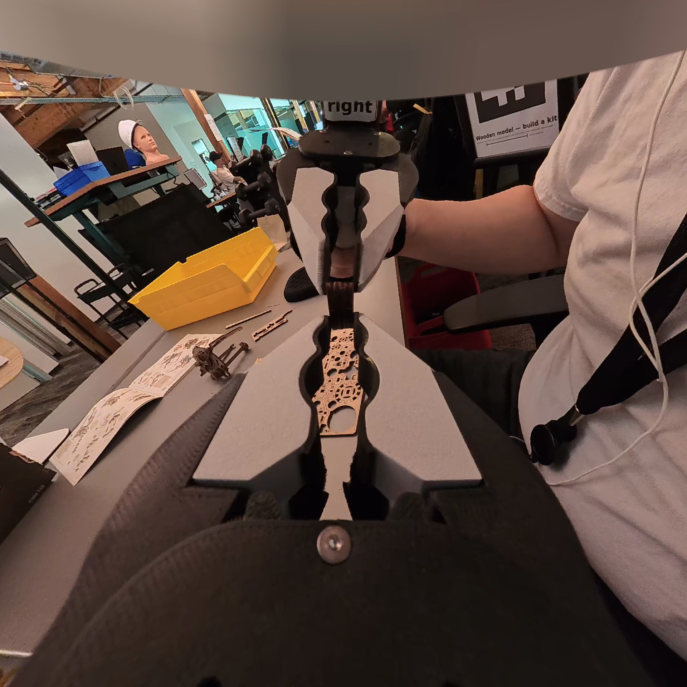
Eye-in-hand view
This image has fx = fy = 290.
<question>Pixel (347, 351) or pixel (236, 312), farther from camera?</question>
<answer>Pixel (236, 312)</answer>
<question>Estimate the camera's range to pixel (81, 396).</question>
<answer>0.613 m</answer>
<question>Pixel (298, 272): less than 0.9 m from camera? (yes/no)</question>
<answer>Yes</answer>
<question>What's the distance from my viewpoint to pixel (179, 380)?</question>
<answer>0.491 m</answer>
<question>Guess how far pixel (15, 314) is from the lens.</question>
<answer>3.531 m</answer>
